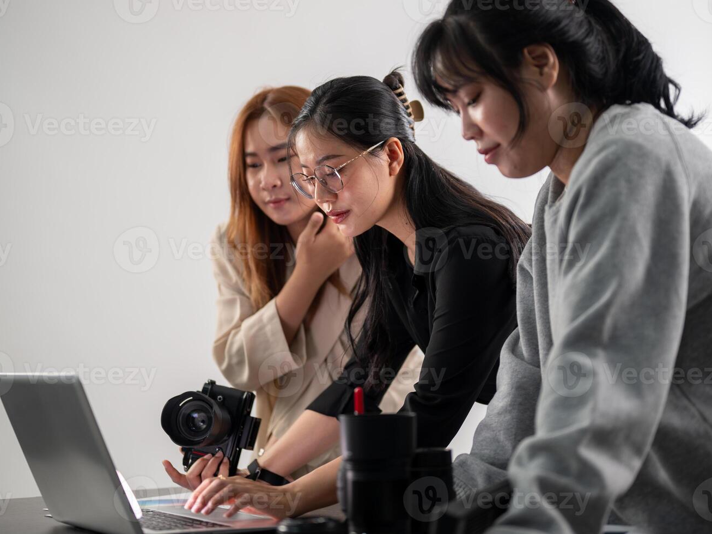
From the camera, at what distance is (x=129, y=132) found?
8.91ft

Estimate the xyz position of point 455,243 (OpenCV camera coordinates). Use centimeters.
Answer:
(17, -4, 139)

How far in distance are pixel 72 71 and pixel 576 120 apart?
84.5 inches

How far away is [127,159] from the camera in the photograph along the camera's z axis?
8.89ft

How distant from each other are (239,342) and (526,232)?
93 cm

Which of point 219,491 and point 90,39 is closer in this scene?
point 219,491

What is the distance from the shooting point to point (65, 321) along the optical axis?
2.62m

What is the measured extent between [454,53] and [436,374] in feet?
1.90

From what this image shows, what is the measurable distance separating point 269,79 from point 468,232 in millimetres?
1633

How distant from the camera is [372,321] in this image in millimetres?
1716

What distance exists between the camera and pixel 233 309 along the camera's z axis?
2.27m

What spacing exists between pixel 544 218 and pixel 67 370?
1983mm

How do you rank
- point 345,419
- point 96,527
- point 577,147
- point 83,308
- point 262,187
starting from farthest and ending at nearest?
point 83,308 → point 262,187 → point 96,527 → point 577,147 → point 345,419

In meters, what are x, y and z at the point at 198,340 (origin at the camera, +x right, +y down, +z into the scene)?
(-0.52, 0.24, 2.75)

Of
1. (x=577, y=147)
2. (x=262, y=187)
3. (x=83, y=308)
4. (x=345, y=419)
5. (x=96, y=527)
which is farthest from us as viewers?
(x=83, y=308)

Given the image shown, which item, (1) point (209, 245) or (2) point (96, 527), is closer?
(2) point (96, 527)

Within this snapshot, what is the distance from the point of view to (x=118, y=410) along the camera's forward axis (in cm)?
266

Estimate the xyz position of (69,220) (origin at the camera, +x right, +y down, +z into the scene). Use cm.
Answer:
(-90, -15, 264)

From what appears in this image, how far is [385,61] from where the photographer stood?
2973 mm

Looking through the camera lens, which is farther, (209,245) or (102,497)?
(209,245)

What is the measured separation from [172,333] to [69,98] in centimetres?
81

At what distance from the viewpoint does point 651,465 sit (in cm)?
78

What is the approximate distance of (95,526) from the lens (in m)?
1.14
